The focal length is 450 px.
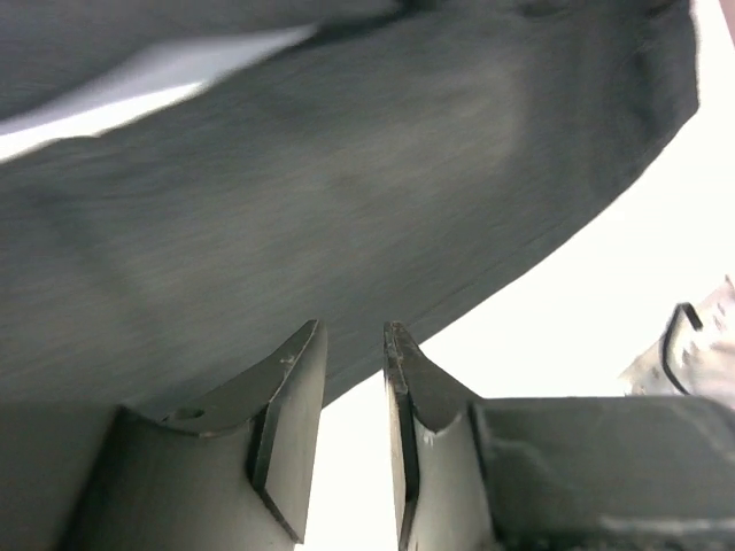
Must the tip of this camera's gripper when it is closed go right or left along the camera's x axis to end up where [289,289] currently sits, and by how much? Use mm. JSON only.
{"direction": "left", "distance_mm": 36}

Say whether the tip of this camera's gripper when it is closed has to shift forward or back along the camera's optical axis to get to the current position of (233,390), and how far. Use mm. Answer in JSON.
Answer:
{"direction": "back", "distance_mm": 62}

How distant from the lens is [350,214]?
0.26 meters

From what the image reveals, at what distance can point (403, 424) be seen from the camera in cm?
7.8

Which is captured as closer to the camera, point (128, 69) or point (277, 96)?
point (128, 69)

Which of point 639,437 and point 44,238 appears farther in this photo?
point 44,238

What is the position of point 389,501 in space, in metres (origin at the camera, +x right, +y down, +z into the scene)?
(0.011, 0.122, 0.248)

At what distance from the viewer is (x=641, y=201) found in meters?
0.39

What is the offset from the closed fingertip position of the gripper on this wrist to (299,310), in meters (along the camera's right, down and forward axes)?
(-0.032, -0.001, 0.088)

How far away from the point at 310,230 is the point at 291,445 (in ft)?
0.55

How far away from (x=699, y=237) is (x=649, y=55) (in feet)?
0.59

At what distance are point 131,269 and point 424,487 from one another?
0.19 meters

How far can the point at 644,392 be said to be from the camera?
0.35 meters

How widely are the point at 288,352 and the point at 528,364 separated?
23.6 cm

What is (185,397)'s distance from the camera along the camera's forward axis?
0.686 ft

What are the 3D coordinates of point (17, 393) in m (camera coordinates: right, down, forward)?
(-0.144, 0.045, 0.181)

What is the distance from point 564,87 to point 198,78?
285mm

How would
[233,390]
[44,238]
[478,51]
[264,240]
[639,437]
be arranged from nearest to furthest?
[639,437], [233,390], [44,238], [264,240], [478,51]

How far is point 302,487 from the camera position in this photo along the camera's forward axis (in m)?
0.11

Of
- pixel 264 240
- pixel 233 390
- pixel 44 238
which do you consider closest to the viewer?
pixel 233 390

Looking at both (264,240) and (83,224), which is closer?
(83,224)

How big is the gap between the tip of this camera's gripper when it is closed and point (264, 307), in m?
0.09

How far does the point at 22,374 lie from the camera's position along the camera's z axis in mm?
182

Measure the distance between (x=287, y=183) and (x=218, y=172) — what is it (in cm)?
3.6

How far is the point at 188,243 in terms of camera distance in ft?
0.71

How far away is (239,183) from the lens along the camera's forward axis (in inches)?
9.06

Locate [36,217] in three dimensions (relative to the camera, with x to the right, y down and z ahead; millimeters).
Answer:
(-143, -28, 190)
